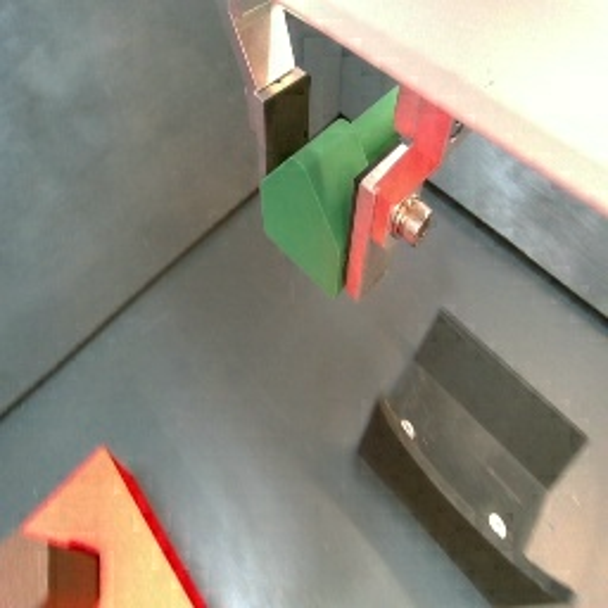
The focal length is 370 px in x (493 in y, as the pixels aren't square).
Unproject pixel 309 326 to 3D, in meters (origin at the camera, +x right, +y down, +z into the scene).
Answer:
(0.012, 0.013, 0.331)

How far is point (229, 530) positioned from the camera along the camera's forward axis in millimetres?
260

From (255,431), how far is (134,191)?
18.8 cm

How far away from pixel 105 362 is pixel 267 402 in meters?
0.139

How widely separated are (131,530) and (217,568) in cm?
6.6

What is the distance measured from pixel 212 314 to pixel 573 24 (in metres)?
0.300

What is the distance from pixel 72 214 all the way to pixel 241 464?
203 millimetres

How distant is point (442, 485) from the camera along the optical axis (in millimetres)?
221

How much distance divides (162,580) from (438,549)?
182 mm

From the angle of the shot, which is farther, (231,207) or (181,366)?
(231,207)

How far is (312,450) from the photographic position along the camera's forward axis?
11.24 inches

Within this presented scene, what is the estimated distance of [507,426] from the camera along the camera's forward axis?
28.0 centimetres

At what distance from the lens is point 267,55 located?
0.436 ft

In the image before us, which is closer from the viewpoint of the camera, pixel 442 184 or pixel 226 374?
pixel 226 374

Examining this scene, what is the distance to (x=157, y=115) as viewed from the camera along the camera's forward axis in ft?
1.081

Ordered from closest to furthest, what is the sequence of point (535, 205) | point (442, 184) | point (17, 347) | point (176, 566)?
point (176, 566)
point (17, 347)
point (535, 205)
point (442, 184)

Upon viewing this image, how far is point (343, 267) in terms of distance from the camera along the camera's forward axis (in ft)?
0.461

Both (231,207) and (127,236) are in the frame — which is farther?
(231,207)

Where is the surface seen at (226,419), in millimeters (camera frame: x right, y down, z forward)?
(-55, 67, 294)

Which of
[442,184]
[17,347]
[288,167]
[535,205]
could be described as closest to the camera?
[288,167]

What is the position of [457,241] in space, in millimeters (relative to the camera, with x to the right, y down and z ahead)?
(163, -50, 378)

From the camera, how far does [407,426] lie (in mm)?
285

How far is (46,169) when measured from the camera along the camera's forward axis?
28.7 cm
